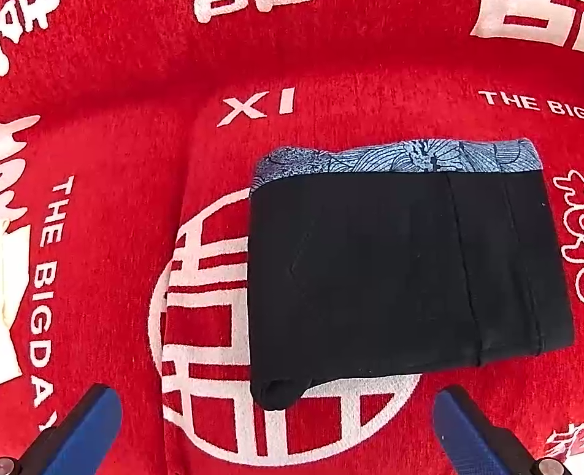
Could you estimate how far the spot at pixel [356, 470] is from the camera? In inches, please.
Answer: approximately 11.8 inches
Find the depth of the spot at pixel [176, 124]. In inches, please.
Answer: approximately 19.2 inches
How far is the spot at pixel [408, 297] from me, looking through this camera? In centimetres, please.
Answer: approximately 27.1 centimetres
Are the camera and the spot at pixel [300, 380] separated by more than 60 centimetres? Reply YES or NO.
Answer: NO
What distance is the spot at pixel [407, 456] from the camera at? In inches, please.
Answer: approximately 11.6 inches
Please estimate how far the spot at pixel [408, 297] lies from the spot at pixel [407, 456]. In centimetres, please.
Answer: approximately 15.8 centimetres
